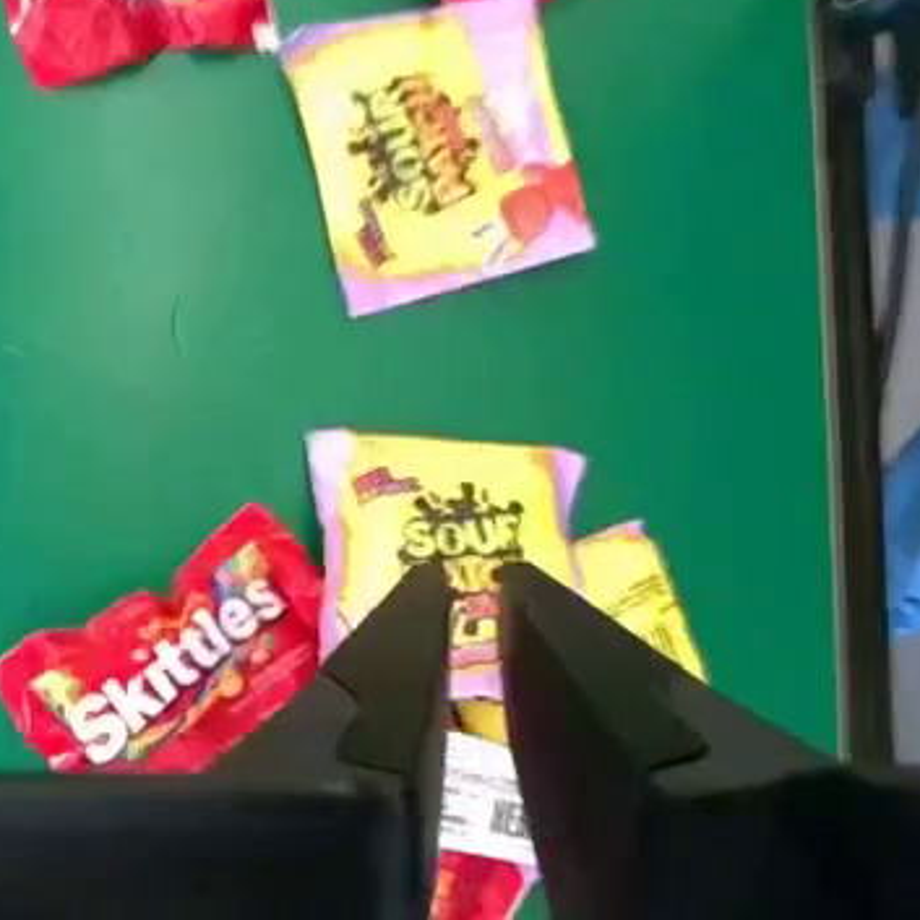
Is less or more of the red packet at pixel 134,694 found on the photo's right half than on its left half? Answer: less
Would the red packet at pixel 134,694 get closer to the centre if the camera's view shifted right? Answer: no
